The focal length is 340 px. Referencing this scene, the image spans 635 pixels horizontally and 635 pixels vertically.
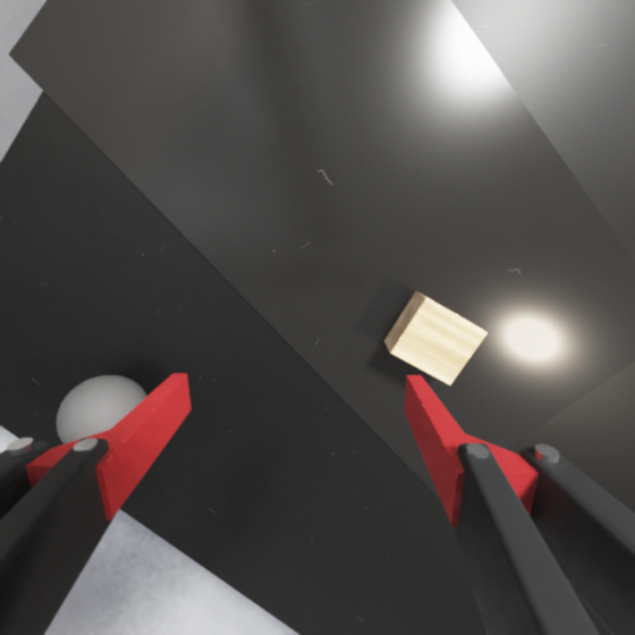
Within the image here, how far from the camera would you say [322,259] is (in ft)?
0.78

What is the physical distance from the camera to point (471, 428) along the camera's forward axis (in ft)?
0.87

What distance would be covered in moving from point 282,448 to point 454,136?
0.844 feet

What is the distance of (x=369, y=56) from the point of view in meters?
0.21

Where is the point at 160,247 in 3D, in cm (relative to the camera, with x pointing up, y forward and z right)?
(4.9, 24.0, -11.1)

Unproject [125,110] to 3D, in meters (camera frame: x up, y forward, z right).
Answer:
(0.133, 0.218, -0.124)

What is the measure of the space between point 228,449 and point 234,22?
0.30 m

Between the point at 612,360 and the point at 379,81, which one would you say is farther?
the point at 612,360

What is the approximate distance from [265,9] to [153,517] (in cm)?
38.9

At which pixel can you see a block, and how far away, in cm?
[433,338], 22.1 cm

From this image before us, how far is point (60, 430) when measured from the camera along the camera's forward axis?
0.22 m

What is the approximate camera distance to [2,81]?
1.332ft

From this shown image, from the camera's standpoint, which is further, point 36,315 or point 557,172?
point 36,315

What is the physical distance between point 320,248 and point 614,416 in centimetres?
25.8

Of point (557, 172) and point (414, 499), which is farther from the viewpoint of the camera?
point (414, 499)

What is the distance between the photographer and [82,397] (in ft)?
0.72

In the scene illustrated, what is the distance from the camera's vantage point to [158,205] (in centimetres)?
23.2

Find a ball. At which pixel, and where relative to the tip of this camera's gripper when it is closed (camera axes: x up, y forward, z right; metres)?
(96, 406), offset (-0.030, 0.098, -0.135)

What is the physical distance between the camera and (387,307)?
24.4cm
